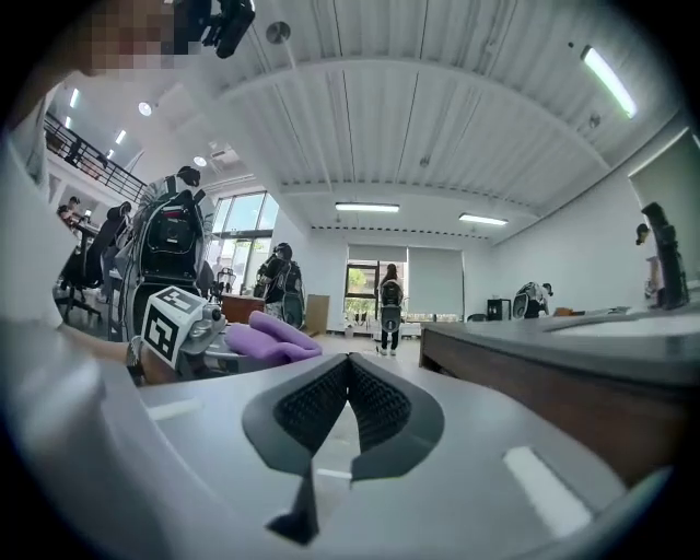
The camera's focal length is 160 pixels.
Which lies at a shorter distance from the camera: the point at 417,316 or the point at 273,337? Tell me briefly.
Going with the point at 273,337.

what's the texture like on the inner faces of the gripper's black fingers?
a bumpy, textured grid

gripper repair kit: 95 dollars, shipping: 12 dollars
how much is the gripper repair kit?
95 dollars

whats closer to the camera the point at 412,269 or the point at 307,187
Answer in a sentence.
I'd say the point at 307,187.

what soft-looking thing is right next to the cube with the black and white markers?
a purple thing, maybe a cloth

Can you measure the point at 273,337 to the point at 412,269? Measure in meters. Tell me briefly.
~4.87 meters

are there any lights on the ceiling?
yes, several are on

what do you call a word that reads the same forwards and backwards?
a palindrome

